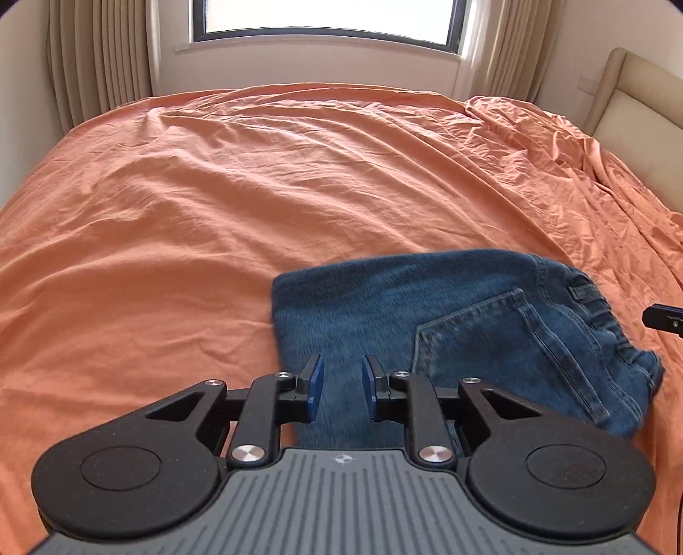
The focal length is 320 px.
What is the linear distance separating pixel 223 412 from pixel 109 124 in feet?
2.524

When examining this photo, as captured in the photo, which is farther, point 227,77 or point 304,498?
point 227,77

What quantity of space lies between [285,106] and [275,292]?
47.8 centimetres

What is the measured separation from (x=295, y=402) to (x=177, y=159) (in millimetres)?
394

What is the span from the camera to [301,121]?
518 millimetres

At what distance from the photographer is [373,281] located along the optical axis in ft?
0.811

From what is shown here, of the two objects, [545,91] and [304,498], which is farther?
[545,91]

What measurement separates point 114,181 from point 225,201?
174 mm

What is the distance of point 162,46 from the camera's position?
93.6 centimetres

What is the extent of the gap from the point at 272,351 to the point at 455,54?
179.9 cm

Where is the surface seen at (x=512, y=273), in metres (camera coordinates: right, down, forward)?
(0.150, -0.011, 0.252)

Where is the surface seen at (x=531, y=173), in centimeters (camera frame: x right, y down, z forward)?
(35.7, -21.2, 49.6)

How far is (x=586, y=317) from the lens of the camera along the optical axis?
22.8 cm

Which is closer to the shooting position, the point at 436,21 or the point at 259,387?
the point at 259,387

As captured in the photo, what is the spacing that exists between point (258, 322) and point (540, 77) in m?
2.031

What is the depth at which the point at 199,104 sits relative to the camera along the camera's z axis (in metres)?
0.581

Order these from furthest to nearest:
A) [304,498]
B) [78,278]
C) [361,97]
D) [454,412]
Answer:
[361,97]
[78,278]
[454,412]
[304,498]

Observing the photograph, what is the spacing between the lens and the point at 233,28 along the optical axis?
1.085m

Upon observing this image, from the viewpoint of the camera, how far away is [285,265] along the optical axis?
0.885 ft

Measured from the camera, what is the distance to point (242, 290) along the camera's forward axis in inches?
9.75

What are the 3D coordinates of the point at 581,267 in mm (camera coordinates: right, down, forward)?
(318, -24, 336)

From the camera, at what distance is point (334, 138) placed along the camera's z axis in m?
0.469

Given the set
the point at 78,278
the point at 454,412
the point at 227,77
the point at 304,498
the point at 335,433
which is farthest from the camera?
the point at 227,77
